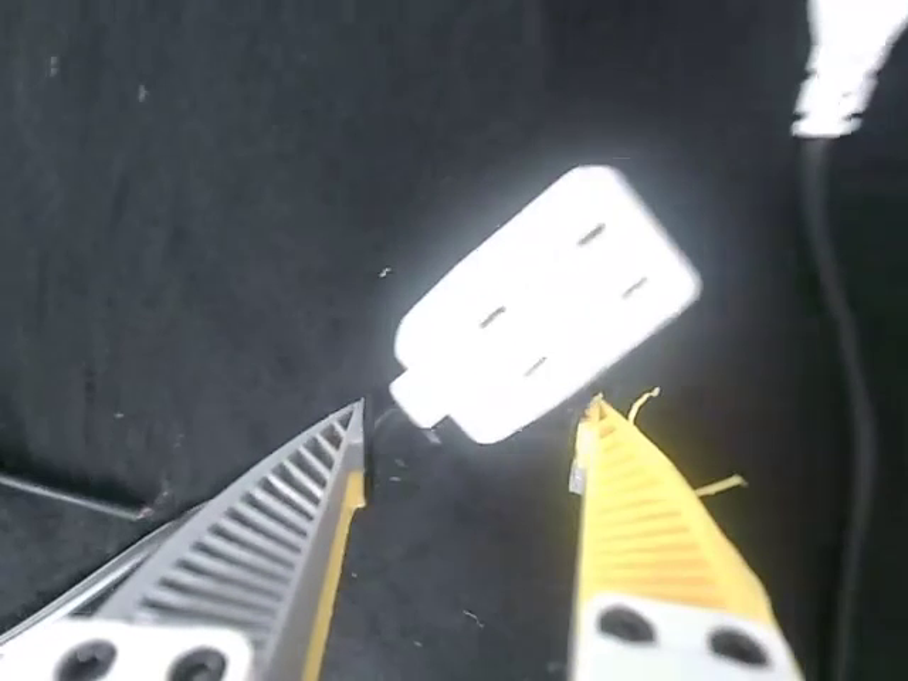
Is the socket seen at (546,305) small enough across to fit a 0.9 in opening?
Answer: no
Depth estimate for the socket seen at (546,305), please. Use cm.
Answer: The socket seen at (546,305) sits about 13.5 cm away.
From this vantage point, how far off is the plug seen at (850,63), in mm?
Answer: Its depth is about 123 mm.
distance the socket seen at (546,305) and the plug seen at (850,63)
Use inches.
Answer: approx 2.9 in
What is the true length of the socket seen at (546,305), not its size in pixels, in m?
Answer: close to 0.066 m
